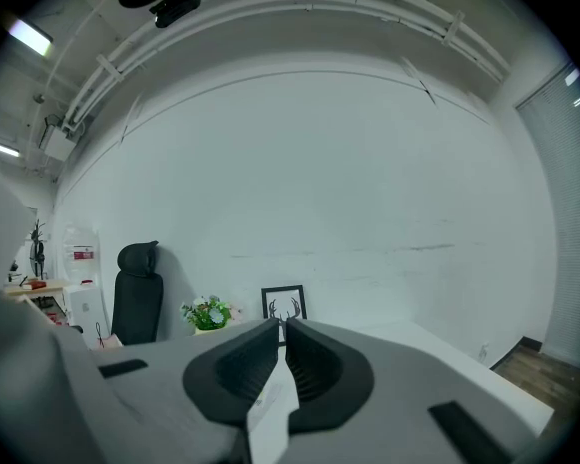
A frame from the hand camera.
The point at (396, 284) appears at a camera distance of 20.2in.
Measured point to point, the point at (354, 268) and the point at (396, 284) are 7.7in apart.
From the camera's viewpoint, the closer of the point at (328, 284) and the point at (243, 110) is the point at (328, 284).
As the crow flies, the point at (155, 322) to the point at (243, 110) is 42.7in.
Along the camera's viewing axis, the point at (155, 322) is 15.7in out.
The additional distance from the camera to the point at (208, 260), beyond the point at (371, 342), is 20.5in.
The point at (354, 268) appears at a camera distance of 21.2in.
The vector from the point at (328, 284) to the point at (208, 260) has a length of 19.6in.
